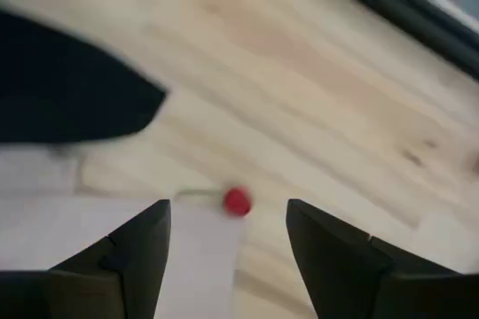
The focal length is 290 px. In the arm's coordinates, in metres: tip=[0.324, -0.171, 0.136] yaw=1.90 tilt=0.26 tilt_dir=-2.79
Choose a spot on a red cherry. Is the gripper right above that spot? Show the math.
Red cherry: pixel (237, 202)
Spot straight below the gripper: (220, 165)
Error right in the image ≈ 0.015 m
Error up in the image ≈ -0.031 m
Image right, in the arm's axes = (cos(yaw), sin(yaw)) = (cos(1.90), sin(1.90)) = (-0.323, 0.946)
Image up, in the arm's axes = (-sin(yaw), cos(yaw)) = (-0.946, -0.323)
Move = error right × image right + error up × image up = 0.015 × (-0.323, 0.946) + (-0.031) × (-0.946, -0.323) = (0.024, 0.024) m
Goal = tip + move = (0.324, -0.171) + (0.024, 0.024) = (0.348, -0.147) m
Length of the move = √(0.024² + 0.024²) = 0.034 m
Lined up (within 0.02 m)? 0.034 ≥ 0.02, so no
